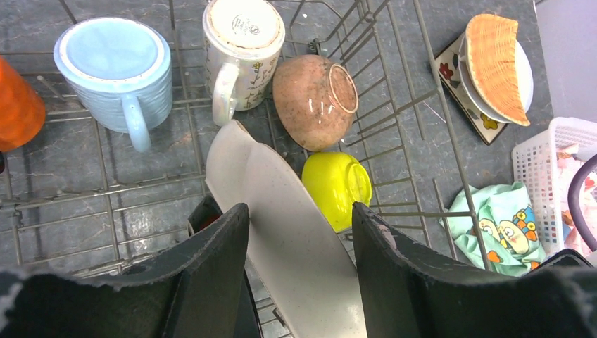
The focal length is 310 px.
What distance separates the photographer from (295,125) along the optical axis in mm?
367

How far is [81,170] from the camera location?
37.9cm

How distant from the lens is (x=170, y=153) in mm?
418

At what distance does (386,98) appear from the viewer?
1.838ft

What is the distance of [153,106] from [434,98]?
1.667ft

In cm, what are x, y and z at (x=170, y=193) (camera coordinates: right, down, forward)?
(-18.0, 3.3, 41.2)

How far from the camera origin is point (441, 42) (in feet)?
2.059

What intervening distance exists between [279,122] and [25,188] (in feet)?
1.079

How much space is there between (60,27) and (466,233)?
698 mm

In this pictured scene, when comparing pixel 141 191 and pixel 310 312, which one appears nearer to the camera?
pixel 310 312

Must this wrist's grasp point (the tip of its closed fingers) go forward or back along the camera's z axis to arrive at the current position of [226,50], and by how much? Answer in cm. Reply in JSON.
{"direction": "forward", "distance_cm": 15.6}

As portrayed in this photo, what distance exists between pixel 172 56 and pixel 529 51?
2.638 feet

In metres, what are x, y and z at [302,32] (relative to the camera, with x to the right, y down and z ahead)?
(-0.002, -0.234, 0.515)

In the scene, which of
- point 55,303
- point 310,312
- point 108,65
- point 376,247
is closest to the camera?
point 55,303

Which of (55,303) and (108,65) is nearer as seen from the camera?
(55,303)

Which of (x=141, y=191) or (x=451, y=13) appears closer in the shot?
(x=141, y=191)

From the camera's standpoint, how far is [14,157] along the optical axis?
0.357 m

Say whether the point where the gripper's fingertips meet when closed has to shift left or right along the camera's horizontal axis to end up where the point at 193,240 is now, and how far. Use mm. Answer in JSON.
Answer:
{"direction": "left", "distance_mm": 33}

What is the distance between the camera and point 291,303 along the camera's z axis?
0.488 ft

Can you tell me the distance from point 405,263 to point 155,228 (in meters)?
0.397

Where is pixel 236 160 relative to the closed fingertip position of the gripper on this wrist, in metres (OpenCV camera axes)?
(-0.038, -0.024, 0.032)

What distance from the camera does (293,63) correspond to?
373mm

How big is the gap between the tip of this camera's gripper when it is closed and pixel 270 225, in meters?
0.018

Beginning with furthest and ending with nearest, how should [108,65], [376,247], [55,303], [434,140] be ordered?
[434,140] > [108,65] > [376,247] > [55,303]

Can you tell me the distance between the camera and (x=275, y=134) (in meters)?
0.473

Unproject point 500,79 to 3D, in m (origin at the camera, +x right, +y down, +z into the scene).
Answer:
(0.406, -0.187, 0.622)

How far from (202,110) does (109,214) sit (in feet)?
0.602
